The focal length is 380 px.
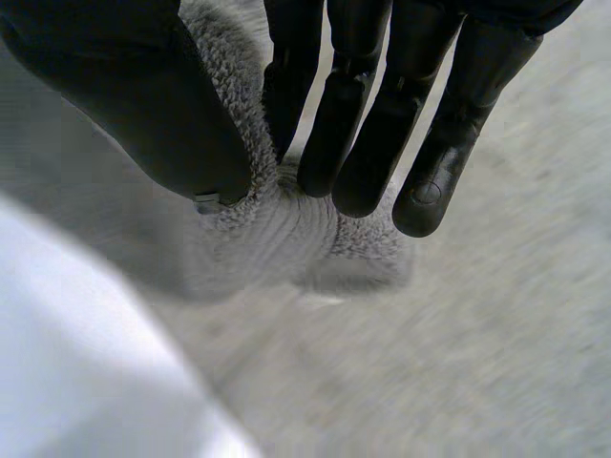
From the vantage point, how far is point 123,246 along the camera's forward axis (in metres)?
0.637

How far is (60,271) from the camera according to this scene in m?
0.533

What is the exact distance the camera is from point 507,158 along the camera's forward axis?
54.8 centimetres

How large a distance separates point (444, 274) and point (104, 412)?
47.1 cm

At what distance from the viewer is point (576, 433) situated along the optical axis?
20.12 inches

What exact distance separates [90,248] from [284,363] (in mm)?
380

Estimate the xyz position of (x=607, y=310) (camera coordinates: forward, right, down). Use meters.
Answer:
(0.513, 0.421, 0.117)

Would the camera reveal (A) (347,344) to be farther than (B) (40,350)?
Yes

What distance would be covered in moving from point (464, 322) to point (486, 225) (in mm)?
144

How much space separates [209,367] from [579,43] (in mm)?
743

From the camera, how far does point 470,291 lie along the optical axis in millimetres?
544

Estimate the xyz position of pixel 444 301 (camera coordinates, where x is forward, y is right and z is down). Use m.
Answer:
(0.548, 0.208, 0.111)

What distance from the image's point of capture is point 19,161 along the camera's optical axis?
675 millimetres

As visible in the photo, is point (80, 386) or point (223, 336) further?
point (223, 336)

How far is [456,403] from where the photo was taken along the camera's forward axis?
1.760 feet

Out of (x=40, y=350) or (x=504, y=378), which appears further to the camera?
(x=504, y=378)

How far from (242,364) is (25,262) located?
33.5cm

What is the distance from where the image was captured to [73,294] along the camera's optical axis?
1.696ft

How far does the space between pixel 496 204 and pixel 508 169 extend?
0.055 metres

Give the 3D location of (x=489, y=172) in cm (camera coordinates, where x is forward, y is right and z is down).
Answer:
(55.1, 27.5, -7.9)

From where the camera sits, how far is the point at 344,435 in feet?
1.833
